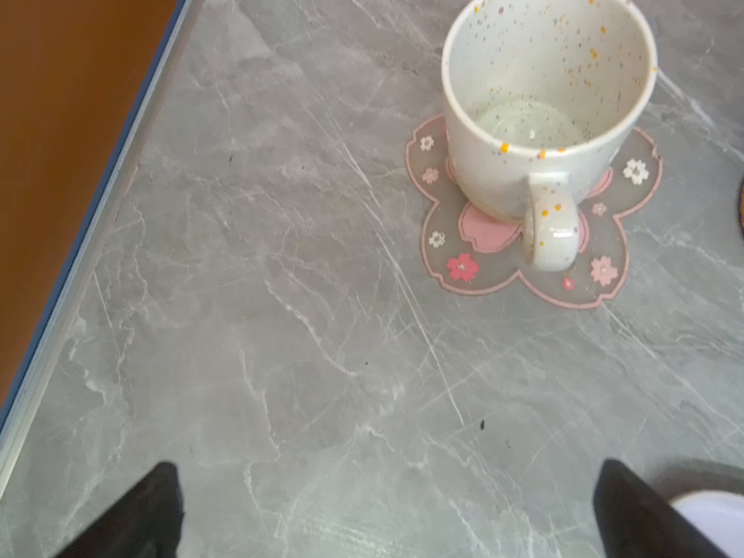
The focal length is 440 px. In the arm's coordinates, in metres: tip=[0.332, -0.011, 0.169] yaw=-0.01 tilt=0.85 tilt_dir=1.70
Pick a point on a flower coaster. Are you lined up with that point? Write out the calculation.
Flower coaster: at (462, 261)
Spot straight below the gripper: (429, 448)
Error right in the image ≈ 0.025 m
Error up in the image ≈ 0.097 m
Image right, in the arm's axes = (cos(yaw), sin(yaw)) = (cos(-0.01), sin(-0.01)) = (1.000, -0.010)
Image up, in the arm's axes = (-sin(yaw), cos(yaw)) = (0.010, 1.000)
Move = error right × image right + error up × image up = 0.025 × (1.000, -0.010) + 0.097 × (0.010, 1.000) = (0.026, 0.097) m
Goal = tip + move = (0.332, -0.011) + (0.026, 0.097) = (0.358, 0.086) m
Distance to move = √(0.026² + 0.097²) = 0.100 m
Lined up (within 0.02 m)? 0.100 ≥ 0.02, so no
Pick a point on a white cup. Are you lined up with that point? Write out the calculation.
White cup: at (546, 92)
Spot straight below the gripper: (429, 448)
Error right in the image ≈ 0.083 m
Error up in the image ≈ 0.189 m
Image right, in the arm's axes = (cos(yaw), sin(yaw)) = (cos(-0.01), sin(-0.01)) = (1.000, -0.010)
Image up, in the arm's axes = (-sin(yaw), cos(yaw)) = (0.010, 1.000)
Move = error right × image right + error up × image up = 0.083 × (1.000, -0.010) + 0.189 × (0.010, 1.000) = (0.085, 0.188) m
Goal = tip + move = (0.332, -0.011) + (0.085, 0.188) = (0.417, 0.177) m
Distance to move = √(0.085² + 0.188²) = 0.206 m
Lined up (within 0.02 m)? 0.206 ≥ 0.02, so no
